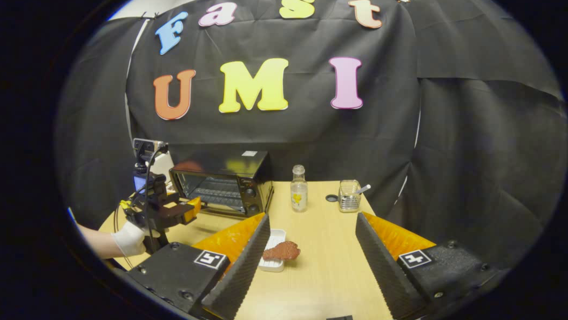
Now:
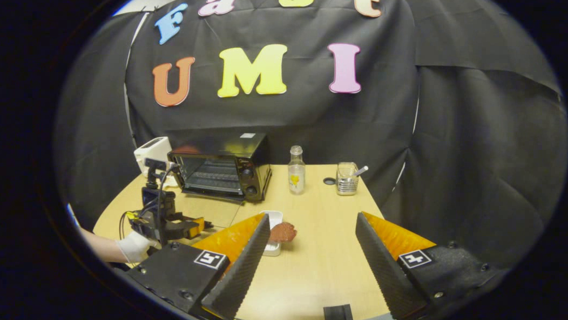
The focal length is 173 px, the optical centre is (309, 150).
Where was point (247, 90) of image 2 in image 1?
[248, 106]
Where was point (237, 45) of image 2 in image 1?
[238, 58]
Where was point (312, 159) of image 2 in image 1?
[315, 176]
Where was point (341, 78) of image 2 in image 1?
[343, 94]
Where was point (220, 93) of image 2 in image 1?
[221, 108]
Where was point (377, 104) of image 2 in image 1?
[378, 119]
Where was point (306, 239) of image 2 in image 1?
[309, 255]
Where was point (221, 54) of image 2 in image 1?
[222, 68]
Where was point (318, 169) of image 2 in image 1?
[320, 186]
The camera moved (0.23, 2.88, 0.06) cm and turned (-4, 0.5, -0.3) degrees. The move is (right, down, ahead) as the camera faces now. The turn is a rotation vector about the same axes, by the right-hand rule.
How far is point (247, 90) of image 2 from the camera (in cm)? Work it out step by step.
Same point in image 1: (248, 106)
Lens distortion: too large to triangulate
Depth by eye ≈ 74.5 cm
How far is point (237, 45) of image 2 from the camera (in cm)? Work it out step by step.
Same point in image 1: (238, 58)
Lens distortion: too large to triangulate
Depth by eye ≈ 64.9 cm
